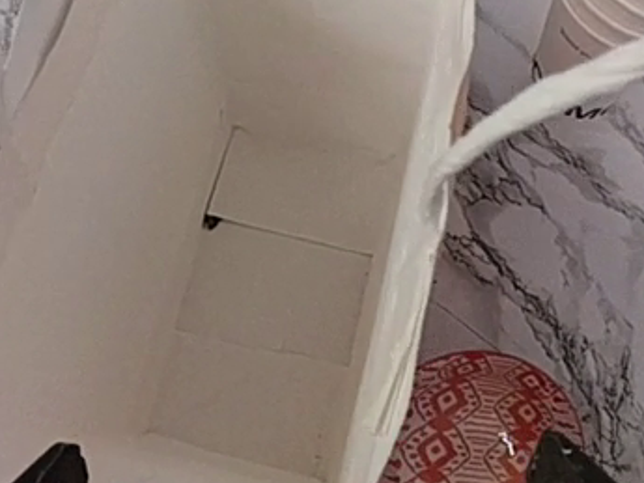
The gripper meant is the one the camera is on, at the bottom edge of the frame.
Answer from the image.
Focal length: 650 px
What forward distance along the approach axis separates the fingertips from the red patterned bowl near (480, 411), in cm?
approx. 15.9 cm

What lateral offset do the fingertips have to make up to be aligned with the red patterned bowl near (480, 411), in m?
right by 0.093 m

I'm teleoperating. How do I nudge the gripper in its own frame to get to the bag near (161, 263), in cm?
left by 7.0 cm, down by 9.8 cm and forward by 19.7 cm

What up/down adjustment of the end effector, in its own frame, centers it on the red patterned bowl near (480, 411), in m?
down by 0.168 m

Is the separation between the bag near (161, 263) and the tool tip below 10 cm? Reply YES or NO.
NO

